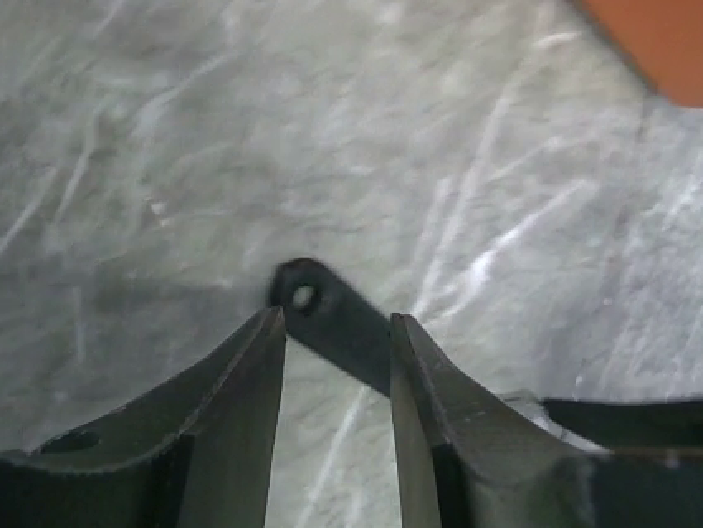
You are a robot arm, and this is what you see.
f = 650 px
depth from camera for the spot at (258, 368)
11.0 centimetres
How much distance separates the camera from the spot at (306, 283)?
20.2 centimetres
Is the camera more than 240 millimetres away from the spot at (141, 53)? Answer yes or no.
no
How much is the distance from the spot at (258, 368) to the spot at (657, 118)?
30.9 centimetres
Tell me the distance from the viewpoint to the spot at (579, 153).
29.6 centimetres
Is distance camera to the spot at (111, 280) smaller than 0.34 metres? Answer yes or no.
yes
